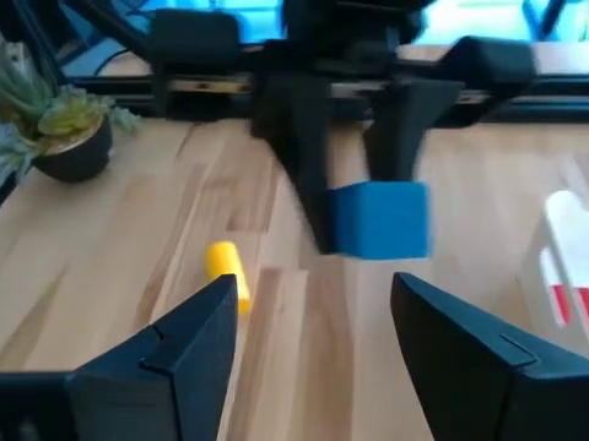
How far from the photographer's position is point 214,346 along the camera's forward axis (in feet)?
0.26

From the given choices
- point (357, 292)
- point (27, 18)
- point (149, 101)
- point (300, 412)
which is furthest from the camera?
point (149, 101)

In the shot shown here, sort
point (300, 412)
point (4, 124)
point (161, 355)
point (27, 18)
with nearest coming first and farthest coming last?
point (161, 355) → point (300, 412) → point (4, 124) → point (27, 18)

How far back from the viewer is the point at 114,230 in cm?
41.0

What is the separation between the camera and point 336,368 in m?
0.31

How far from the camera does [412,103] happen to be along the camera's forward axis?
17.6cm

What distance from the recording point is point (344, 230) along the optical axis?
0.16 metres

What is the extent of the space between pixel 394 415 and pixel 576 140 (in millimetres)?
371

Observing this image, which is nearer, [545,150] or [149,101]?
[545,150]

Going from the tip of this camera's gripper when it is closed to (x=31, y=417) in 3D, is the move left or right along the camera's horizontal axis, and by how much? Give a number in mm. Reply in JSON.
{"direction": "left", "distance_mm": 31}

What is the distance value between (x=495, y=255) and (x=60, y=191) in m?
0.47

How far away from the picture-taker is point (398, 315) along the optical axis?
0.10 m

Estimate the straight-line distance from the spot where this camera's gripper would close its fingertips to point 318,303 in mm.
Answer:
239

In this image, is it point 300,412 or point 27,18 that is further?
point 27,18

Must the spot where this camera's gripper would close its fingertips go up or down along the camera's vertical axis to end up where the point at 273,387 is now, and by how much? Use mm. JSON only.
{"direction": "down", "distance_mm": 108}

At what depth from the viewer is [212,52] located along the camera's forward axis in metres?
0.15

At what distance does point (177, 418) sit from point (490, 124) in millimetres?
507

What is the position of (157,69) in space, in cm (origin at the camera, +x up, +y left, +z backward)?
(5.7, 5.2, -14.8)

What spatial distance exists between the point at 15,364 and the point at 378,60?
0.36 m

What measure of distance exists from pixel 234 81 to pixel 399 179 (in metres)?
0.08

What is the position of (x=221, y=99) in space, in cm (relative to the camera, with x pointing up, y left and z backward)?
(5.5, 3.4, -18.1)

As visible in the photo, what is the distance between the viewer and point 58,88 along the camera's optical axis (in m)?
0.45

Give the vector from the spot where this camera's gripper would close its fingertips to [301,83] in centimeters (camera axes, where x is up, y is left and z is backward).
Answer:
(7.5, 0.4, -5.5)

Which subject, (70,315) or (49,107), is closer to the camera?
(70,315)

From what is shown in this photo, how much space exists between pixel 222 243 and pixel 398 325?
0.27 meters

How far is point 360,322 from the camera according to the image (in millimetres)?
329

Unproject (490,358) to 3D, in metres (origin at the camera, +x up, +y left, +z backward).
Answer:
(-0.023, -0.032, -0.065)
